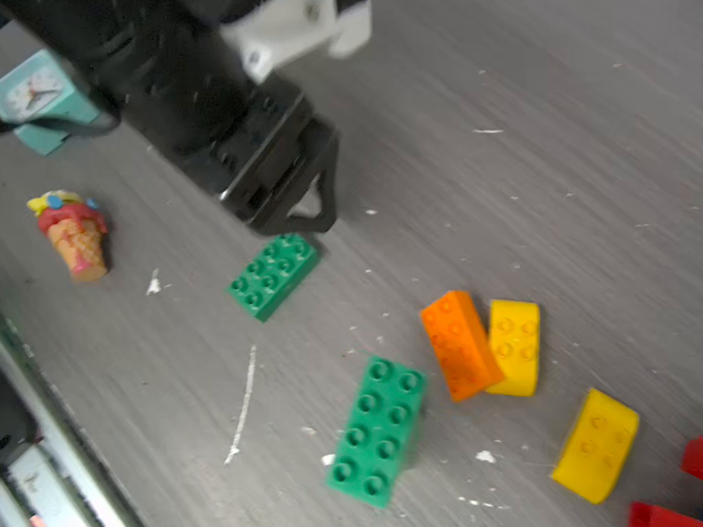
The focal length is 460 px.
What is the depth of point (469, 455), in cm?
30.9
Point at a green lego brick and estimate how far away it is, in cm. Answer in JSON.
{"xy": [372, 444], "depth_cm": 22.4}
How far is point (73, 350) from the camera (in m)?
0.35
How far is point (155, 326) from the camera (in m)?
0.35
